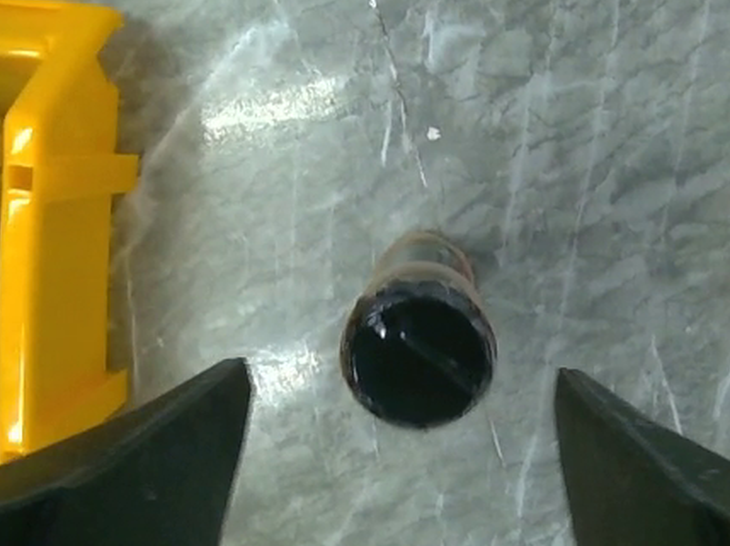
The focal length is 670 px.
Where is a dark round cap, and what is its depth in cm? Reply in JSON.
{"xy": [417, 354], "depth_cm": 17.0}
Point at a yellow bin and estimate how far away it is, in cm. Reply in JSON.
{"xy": [24, 53], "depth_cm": 20.9}
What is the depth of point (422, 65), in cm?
25.8
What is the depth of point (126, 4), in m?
0.250
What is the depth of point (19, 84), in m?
0.237
